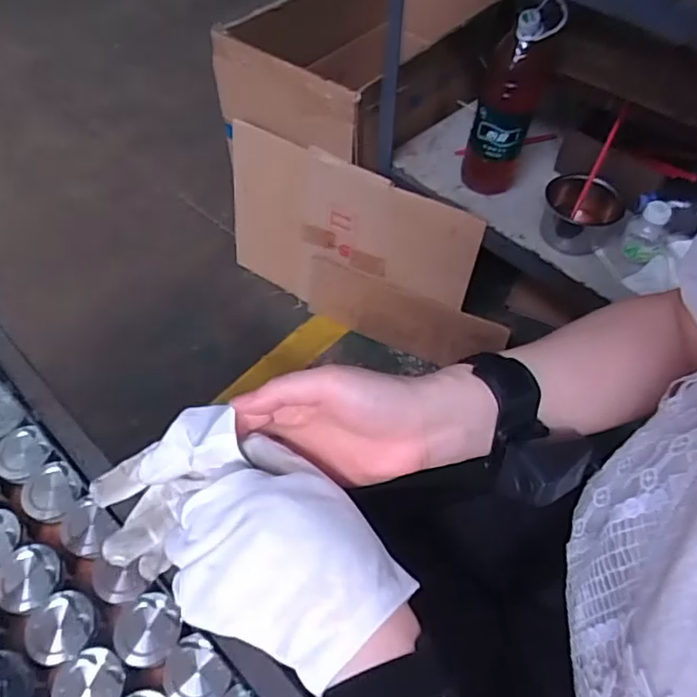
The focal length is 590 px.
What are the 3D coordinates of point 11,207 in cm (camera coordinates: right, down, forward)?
(-86.5, -36.3, 154.8)

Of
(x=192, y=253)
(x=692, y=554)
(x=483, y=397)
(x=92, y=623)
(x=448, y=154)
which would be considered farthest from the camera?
(x=192, y=253)

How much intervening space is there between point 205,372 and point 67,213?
2.006ft

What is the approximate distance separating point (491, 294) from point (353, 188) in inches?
18.08

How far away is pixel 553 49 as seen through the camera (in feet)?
2.934

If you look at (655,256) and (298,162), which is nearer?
(655,256)

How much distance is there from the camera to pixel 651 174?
0.980m

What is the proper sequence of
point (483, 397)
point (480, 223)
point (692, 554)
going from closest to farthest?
point (692, 554)
point (483, 397)
point (480, 223)

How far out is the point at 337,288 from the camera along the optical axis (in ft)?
4.376

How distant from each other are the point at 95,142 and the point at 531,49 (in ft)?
4.198

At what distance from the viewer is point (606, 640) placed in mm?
323

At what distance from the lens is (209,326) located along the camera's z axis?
1.404 m

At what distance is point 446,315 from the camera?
1.223 m

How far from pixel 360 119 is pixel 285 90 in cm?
17.7

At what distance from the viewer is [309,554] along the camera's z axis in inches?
11.72

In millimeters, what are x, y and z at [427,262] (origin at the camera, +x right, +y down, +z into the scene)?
(158, -172, 1179)

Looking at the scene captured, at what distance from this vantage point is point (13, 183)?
154.7 centimetres

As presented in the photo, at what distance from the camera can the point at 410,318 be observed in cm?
127.8

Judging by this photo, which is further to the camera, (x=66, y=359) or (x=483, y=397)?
(x=66, y=359)

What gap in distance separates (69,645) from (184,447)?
0.440 meters

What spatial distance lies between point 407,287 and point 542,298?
0.343 m

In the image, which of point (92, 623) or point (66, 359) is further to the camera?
point (66, 359)

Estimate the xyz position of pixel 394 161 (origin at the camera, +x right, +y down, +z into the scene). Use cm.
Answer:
(9.0, -36.4, 114.5)
